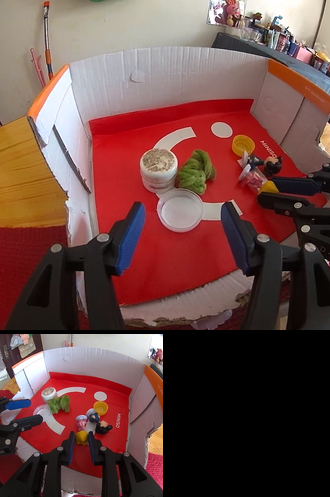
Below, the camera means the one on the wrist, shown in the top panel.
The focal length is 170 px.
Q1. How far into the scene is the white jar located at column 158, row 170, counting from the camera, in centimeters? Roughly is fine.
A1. Its depth is about 15 cm.

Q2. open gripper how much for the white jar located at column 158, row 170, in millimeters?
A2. Probably around 33 mm.

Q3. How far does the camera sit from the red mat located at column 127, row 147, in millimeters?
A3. The red mat located at column 127, row 147 sits about 199 mm away.

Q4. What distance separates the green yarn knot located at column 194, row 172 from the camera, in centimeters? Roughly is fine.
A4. About 16 cm.

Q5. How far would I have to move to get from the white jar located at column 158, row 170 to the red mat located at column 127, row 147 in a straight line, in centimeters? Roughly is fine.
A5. About 8 cm, straight-line.

